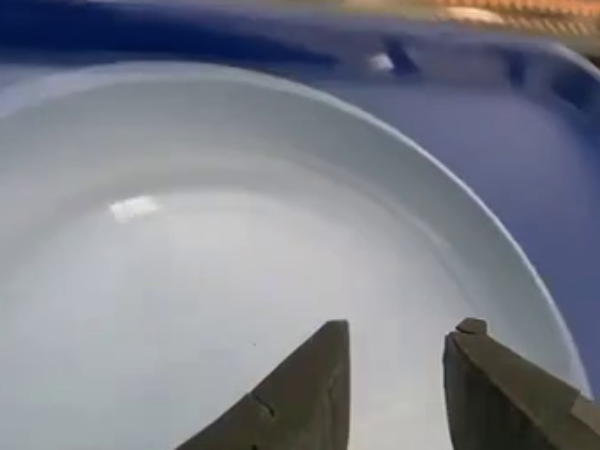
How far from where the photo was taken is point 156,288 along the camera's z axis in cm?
22.1

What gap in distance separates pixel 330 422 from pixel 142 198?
0.590 feet

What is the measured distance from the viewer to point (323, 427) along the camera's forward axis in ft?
0.223

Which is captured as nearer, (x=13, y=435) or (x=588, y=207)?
(x=13, y=435)

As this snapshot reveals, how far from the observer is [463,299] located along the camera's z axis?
241mm

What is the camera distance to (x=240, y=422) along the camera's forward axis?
66mm

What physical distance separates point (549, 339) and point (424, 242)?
66 millimetres

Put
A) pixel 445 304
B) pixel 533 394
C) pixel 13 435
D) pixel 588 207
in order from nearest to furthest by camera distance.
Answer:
1. pixel 533 394
2. pixel 13 435
3. pixel 445 304
4. pixel 588 207

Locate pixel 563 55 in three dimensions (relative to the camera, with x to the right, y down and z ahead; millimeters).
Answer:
(171, -110, 359)

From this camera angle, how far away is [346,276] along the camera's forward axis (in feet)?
0.824

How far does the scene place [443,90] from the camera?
1.144ft

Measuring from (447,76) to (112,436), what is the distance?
27.3cm

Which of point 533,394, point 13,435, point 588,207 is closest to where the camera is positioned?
point 533,394

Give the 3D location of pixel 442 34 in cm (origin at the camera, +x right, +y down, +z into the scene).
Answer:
(8.3, -11.1, 33.0)

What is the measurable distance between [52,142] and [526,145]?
271 mm

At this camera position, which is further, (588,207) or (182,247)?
(588,207)

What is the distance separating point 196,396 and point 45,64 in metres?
0.164

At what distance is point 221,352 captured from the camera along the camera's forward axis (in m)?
0.216

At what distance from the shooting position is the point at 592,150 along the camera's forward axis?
368 mm

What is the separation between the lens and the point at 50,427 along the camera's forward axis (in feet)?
0.596

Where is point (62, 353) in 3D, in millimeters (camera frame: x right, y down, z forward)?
(-79, 43, 196)

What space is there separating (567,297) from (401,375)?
0.120 meters
